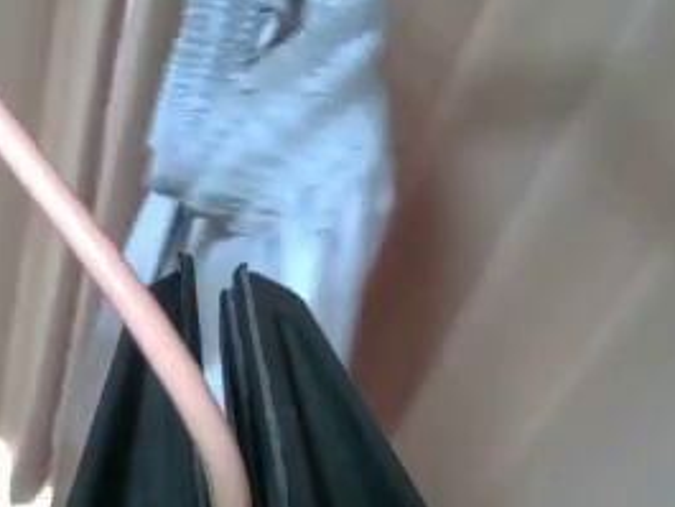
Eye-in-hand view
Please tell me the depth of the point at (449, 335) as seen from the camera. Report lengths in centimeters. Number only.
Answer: 71.0
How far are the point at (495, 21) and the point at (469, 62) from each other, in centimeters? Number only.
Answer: 3.0
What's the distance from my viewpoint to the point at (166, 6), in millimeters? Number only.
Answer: 653
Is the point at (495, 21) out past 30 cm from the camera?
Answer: yes
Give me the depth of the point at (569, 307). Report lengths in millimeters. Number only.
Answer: 662
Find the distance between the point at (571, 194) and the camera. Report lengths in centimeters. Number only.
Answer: 61.6
